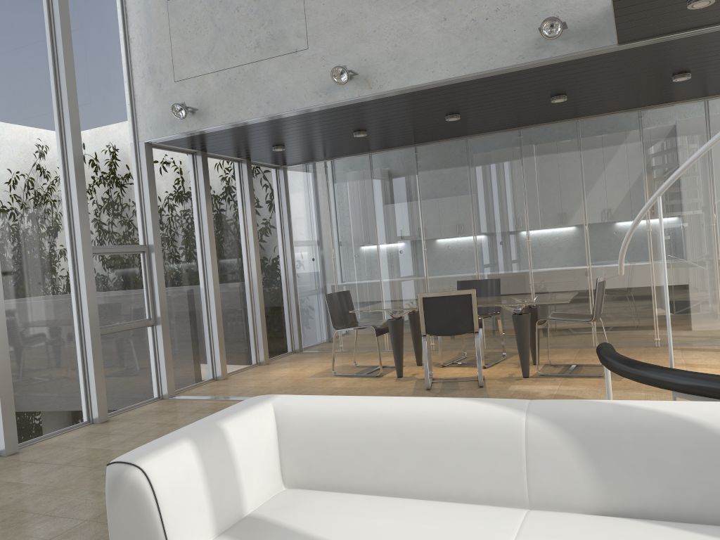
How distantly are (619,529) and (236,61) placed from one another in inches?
207

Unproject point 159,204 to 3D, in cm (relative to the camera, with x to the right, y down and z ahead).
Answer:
(-218, -70, 676)

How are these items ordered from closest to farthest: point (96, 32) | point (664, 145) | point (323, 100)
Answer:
1. point (323, 100)
2. point (96, 32)
3. point (664, 145)

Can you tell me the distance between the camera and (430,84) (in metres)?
5.17

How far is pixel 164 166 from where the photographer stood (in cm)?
687

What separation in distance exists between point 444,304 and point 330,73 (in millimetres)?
2291

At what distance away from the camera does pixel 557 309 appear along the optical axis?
24.6 feet

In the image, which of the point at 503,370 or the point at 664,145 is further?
the point at 664,145

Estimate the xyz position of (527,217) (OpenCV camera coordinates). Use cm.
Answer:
(203, -64, 756)

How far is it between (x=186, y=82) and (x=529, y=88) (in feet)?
10.8

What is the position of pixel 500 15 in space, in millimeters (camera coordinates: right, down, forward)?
(1107, -2002, 4898)

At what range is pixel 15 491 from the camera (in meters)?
4.02

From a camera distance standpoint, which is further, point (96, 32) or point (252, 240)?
point (252, 240)

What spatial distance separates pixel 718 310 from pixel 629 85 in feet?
9.07

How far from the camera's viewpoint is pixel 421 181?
26.5 feet

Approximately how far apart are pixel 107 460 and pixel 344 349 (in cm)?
449

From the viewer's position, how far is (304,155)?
820cm

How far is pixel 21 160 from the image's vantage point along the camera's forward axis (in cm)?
528

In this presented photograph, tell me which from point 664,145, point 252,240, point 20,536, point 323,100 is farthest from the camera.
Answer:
point 252,240

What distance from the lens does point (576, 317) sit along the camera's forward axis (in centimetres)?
627

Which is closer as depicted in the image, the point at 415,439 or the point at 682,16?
the point at 415,439

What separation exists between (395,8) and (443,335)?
2925 millimetres

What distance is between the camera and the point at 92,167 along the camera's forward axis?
19.6 ft
